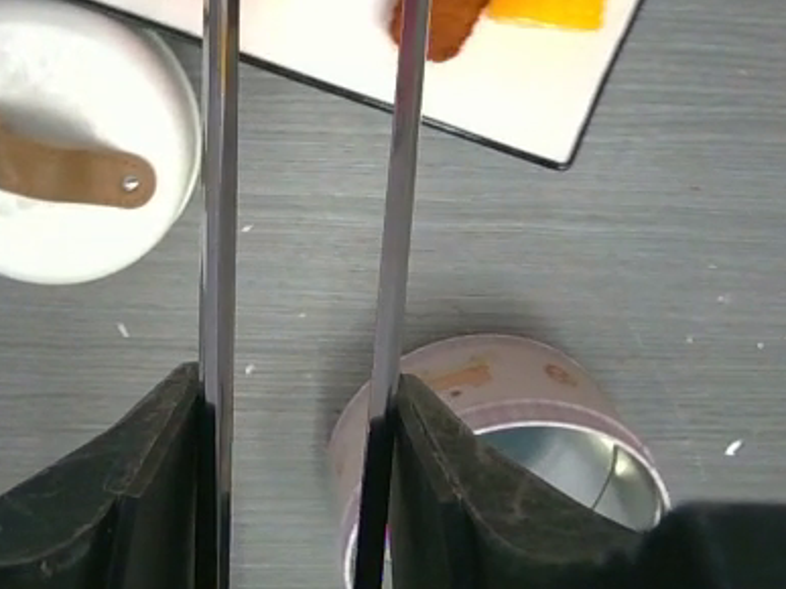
Q: If the left half of the photo were blacked out, could you still see the part of the white plate @ x=520, y=86?
A: yes
Q: Panning which way, right or left, would bring the white lid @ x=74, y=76 through the centre of the view before it exits?
A: left
